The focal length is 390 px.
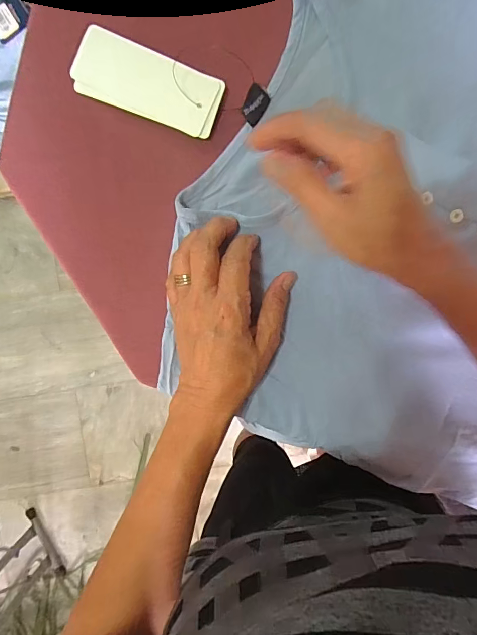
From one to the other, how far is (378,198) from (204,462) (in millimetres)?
223

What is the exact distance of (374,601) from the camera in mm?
162

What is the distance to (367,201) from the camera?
21.8 cm

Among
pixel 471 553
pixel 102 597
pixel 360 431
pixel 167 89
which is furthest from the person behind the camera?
pixel 360 431

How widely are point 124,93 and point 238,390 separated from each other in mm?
256

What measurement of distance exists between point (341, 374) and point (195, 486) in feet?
0.50

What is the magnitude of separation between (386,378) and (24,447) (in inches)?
47.71

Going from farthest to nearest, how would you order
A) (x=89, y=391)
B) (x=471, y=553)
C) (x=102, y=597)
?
(x=89, y=391)
(x=102, y=597)
(x=471, y=553)

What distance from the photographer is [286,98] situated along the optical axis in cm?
30.9

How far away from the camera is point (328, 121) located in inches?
8.81

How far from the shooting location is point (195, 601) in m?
0.21

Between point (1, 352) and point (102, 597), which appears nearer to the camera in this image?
point (102, 597)

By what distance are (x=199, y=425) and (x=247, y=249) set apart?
0.14 meters

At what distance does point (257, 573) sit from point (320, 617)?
0.186ft

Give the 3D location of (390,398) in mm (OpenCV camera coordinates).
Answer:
(131, 70, 335)

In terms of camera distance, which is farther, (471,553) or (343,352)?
(343,352)

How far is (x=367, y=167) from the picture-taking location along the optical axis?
0.21 metres

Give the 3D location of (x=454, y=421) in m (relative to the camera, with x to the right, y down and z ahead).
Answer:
(0.184, 0.088, 0.330)

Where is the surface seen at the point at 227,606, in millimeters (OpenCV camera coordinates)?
(-6, 146, 196)

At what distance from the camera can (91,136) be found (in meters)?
0.32

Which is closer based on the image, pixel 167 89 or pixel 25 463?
pixel 167 89

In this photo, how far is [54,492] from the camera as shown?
3.817ft

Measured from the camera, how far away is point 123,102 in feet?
1.03
